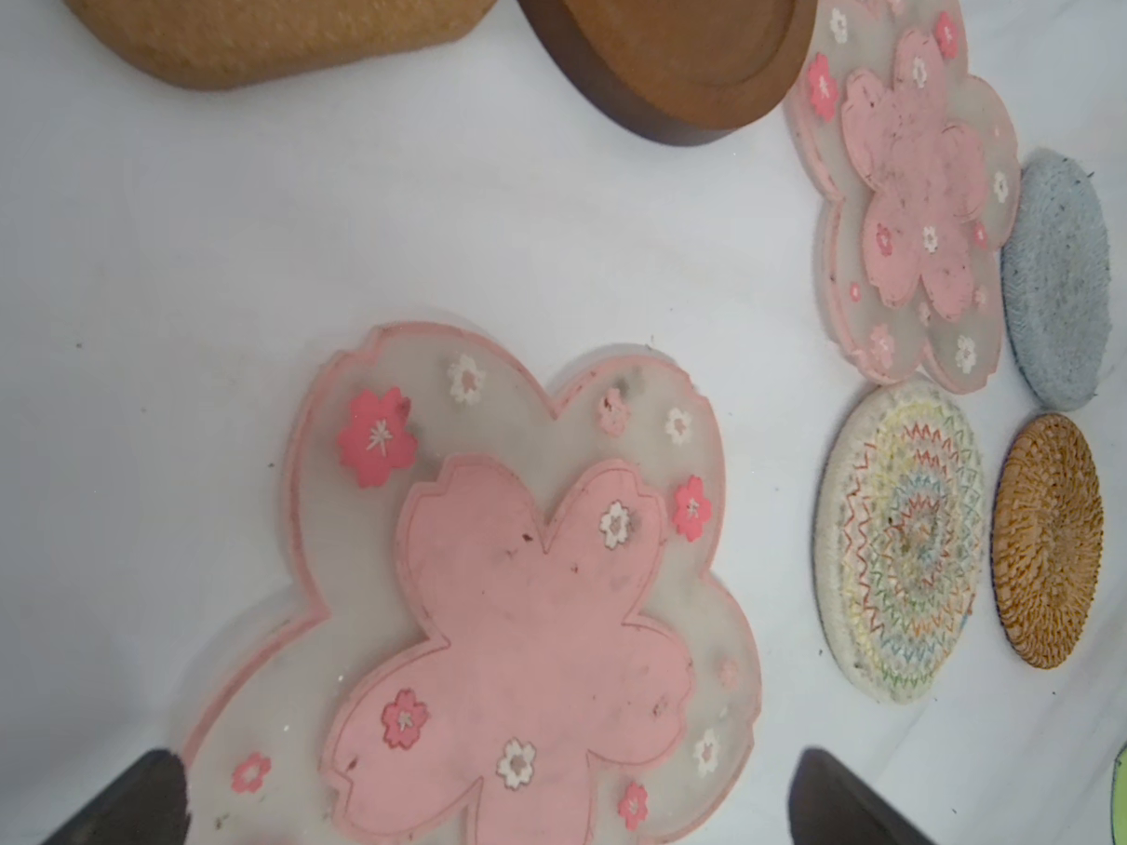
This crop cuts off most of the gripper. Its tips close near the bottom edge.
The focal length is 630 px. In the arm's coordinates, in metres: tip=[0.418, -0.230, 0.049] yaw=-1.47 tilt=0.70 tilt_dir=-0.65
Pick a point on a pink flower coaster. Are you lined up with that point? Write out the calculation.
Pink flower coaster: at (523, 626)
Where the gripper would land, going straight down: (386, 705)
Error right in the image ≈ 0.033 m
Error up in the image ≈ 0.011 m
Image right, in the arm's axes = (cos(yaw), sin(yaw)) = (cos(-1.47), sin(-1.47)) = (0.101, -0.995)
Image up, in the arm's axes = (-sin(yaw), cos(yaw)) = (0.995, 0.101)
Move = error right · image right + error up · image up = 0.033 · (0.101, -0.995) + 0.011 · (0.995, 0.101) = (0.014, -0.032) m
Target = tip + move = (0.418, -0.230) + (0.014, -0.032) = (0.432, -0.262) m
Distance to move = √(0.014² + (-0.032)²) = 0.035 m
Lined up (within 0.02 m)? 0.035 ≥ 0.02, so no
